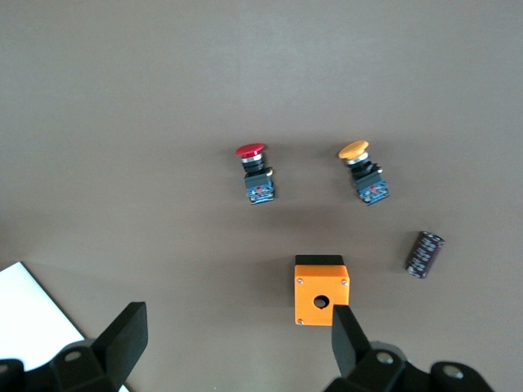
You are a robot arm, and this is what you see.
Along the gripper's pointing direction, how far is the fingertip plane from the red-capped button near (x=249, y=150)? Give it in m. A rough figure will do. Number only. 0.26
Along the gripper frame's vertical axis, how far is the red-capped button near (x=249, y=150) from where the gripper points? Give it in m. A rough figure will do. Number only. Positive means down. -0.09
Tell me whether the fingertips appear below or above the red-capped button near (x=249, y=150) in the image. Below
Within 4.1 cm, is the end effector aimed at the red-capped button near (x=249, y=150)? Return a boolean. False
